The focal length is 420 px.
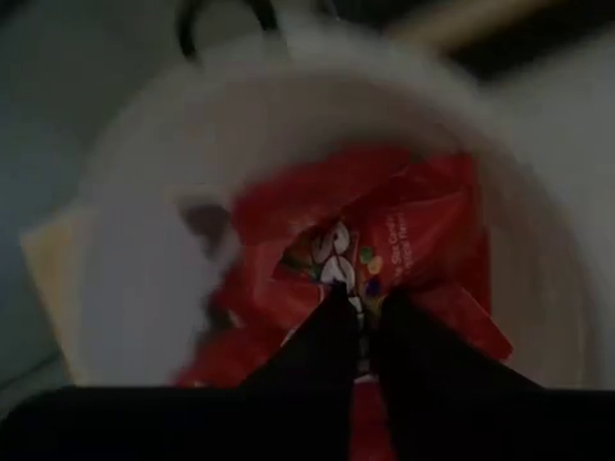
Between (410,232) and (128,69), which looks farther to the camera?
(128,69)

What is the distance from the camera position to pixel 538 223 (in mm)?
183

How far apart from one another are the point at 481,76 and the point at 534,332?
121mm

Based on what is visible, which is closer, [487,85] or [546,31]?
[546,31]

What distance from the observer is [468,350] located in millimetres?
68

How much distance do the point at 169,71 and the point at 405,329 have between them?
233mm

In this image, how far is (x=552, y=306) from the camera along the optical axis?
0.18 meters

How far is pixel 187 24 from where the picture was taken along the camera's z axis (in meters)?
0.24

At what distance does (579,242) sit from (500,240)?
1.31 inches

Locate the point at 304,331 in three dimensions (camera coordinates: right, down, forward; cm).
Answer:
(-0.1, 1.9, 7.7)

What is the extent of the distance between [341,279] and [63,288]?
26.8cm

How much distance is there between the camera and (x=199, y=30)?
9.46 inches

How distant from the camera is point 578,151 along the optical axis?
0.17m

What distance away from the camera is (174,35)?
0.818 ft

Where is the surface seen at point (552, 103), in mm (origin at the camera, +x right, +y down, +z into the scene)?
(108, -56, 175)

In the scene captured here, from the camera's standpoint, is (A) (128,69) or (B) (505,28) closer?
(B) (505,28)

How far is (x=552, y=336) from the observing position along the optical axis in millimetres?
186

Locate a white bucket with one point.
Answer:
(149, 243)
